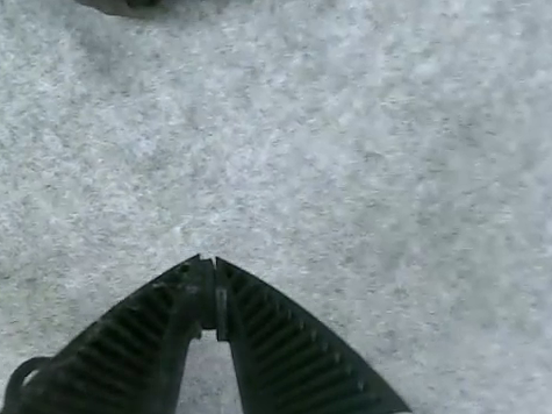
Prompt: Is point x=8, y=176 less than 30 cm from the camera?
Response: yes

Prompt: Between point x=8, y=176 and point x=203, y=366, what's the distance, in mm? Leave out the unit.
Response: 120

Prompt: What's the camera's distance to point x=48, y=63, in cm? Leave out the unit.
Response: 17.9

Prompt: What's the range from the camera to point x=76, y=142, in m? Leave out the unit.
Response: 0.191

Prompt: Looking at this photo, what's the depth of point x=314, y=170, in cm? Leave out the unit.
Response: 21.8

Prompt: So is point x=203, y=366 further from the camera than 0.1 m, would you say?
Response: yes

